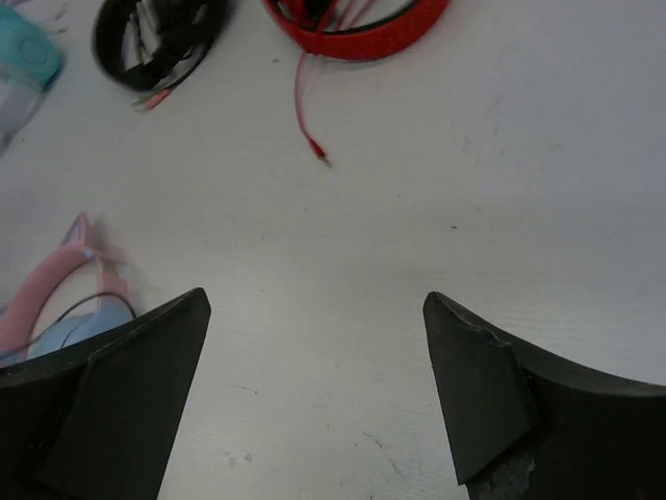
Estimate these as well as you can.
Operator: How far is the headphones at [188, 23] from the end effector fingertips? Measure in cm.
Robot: 41.7
